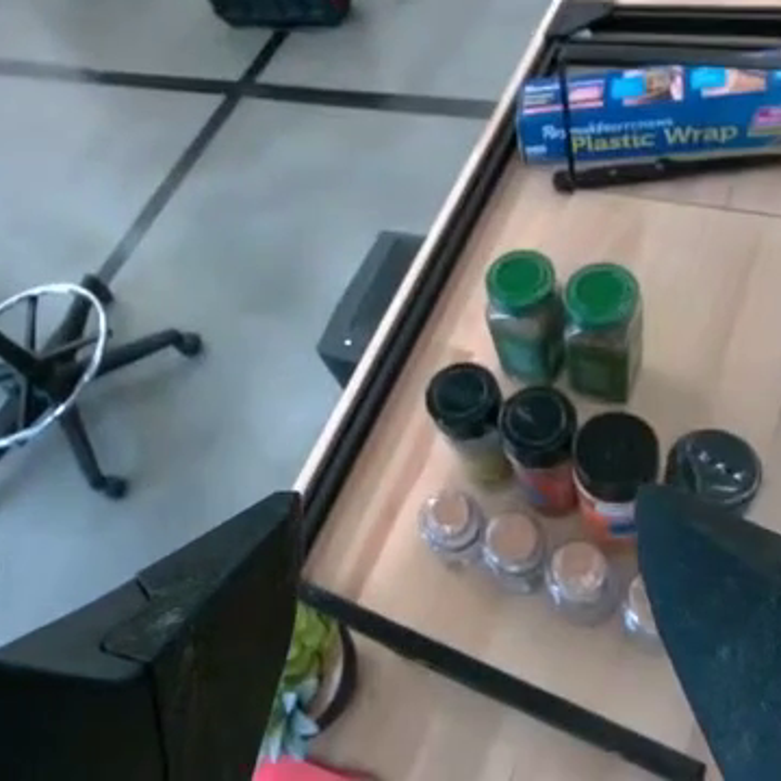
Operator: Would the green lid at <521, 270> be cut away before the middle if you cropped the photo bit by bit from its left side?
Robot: No
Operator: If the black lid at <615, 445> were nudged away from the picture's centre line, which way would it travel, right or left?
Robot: Right
